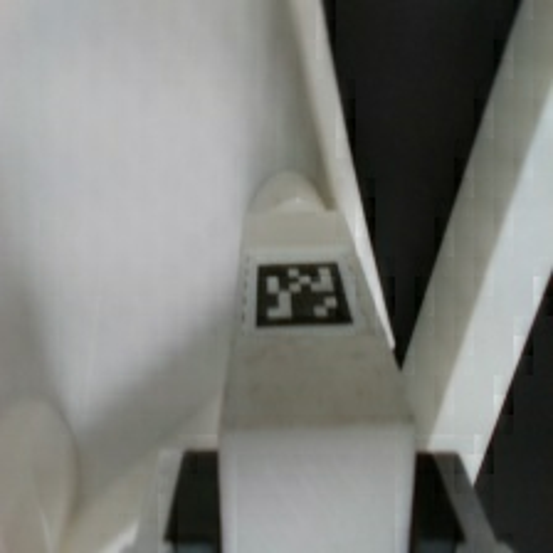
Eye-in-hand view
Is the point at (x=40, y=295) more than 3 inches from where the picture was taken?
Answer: Yes.
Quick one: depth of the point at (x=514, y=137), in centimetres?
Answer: 13.2
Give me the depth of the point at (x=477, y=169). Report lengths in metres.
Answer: 0.146
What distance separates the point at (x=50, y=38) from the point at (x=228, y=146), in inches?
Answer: 2.5
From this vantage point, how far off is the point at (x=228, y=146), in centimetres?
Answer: 14.3
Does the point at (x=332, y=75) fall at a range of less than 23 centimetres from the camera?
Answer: Yes.
